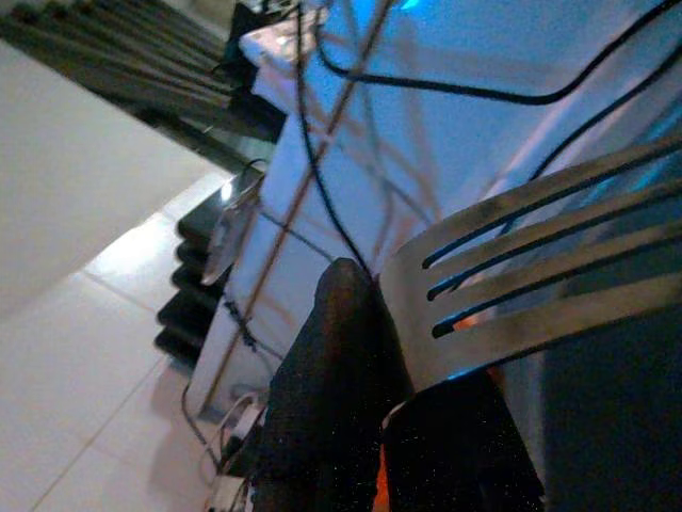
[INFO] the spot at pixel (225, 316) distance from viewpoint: 59.9 centimetres
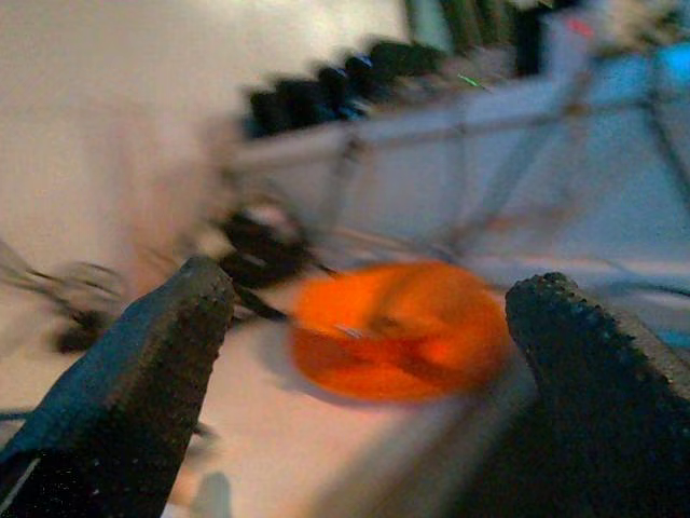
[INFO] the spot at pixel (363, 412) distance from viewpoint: 33.1 centimetres
